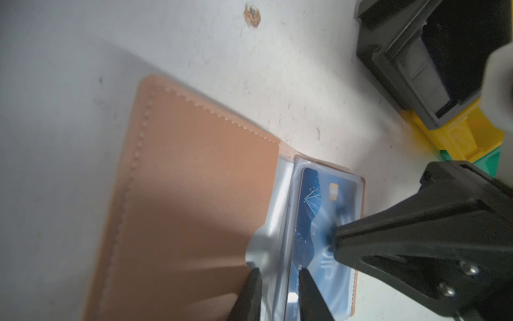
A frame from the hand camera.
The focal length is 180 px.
Where does the blue rectangular credit card near (313, 211) sit, left or right, with respect to the gripper? Tell me briefly.

For the blue rectangular credit card near (313, 211), it's right.

Would the blue rectangular credit card near (313, 211) remain out ahead of the end effector after it moves 2.8 inches forward?

no

